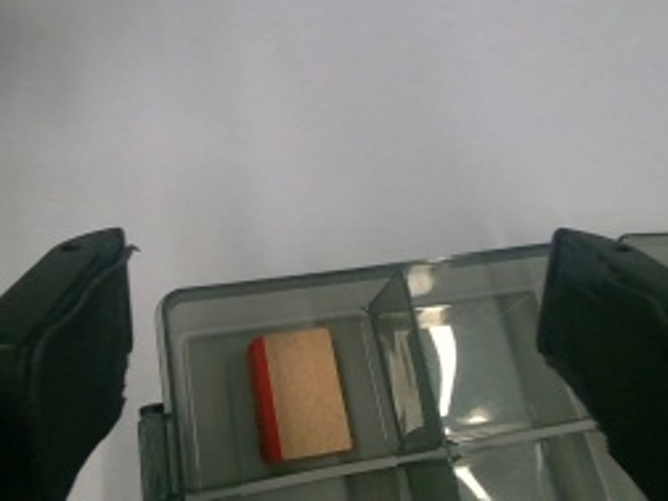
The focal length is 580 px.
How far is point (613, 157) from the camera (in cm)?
23.2
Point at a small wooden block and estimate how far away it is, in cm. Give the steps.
Pixel: (292, 361)
Endpoints: (287, 332), (308, 457)
Span in the image = sqrt((308 - 287)^2 + (457 - 332)^2) = 127 px
Actual span ≈ 3.5 cm
Depth = focal length * actual span / span in the image = 580 * 3.5 / 127 = 16.0 cm
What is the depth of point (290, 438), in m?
0.159
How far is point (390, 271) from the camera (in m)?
0.159
